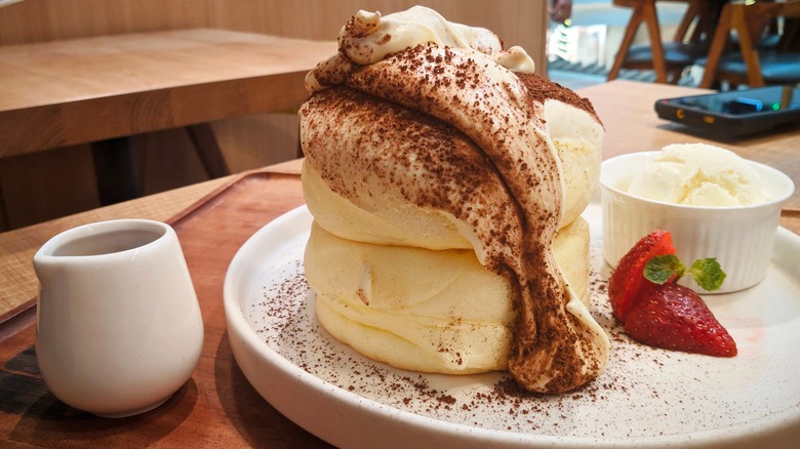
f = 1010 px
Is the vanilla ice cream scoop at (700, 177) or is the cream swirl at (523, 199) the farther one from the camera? the vanilla ice cream scoop
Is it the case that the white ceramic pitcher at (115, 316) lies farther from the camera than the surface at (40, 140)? no
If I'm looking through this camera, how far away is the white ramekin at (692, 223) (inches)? 16.8 in
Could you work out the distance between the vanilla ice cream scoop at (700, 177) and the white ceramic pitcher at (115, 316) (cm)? 25.6 cm
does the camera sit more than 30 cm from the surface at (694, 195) yes
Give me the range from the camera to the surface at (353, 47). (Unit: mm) 356 mm
